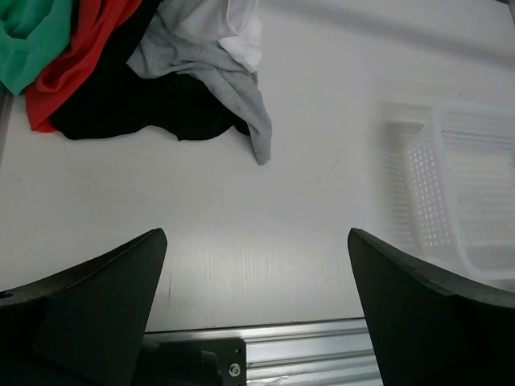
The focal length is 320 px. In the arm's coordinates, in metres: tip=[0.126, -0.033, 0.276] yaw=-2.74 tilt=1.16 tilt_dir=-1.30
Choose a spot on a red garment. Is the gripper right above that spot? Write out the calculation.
Red garment: at (100, 16)
Where the gripper would land: (198, 262)
Gap right in the picture ≈ -0.106 m
Gap up in the picture ≈ 0.186 m
Picture right, in the arm's axes = (cos(yaw), sin(yaw)) = (cos(-2.74), sin(-2.74)) = (-0.920, -0.391)
Picture up, in the arm's axes = (-sin(yaw), cos(yaw)) = (0.391, -0.920)
Move = gap right · picture right + gap up · picture up = -0.106 · (-0.920, -0.391) + 0.186 · (0.391, -0.920) = (0.170, -0.130) m
Goal = tip + move = (0.126, -0.033) + (0.170, -0.130) = (0.296, -0.163) m
Distance to move = √(0.170² + (-0.130)²) = 0.214 m
Lined up (within 0.02 m)? 0.214 ≥ 0.02, so no
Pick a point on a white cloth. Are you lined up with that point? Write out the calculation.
White cloth: at (195, 20)
Where the gripper would land: (198, 262)
Gap right in the picture ≈ -0.029 m
Gap up in the picture ≈ 0.237 m
Picture right, in the arm's axes = (cos(yaw), sin(yaw)) = (cos(-2.74), sin(-2.74)) = (-0.920, -0.391)
Picture up, in the arm's axes = (-sin(yaw), cos(yaw)) = (0.391, -0.920)
Move = gap right · picture right + gap up · picture up = -0.029 · (-0.920, -0.391) + 0.237 · (0.391, -0.920) = (0.119, -0.207) m
Goal = tip + move = (0.126, -0.033) + (0.119, -0.207) = (0.245, -0.240) m
Distance to move = √(0.119² + (-0.207)²) = 0.239 m
Lined up (within 0.02 m)? 0.239 ≥ 0.02, so no
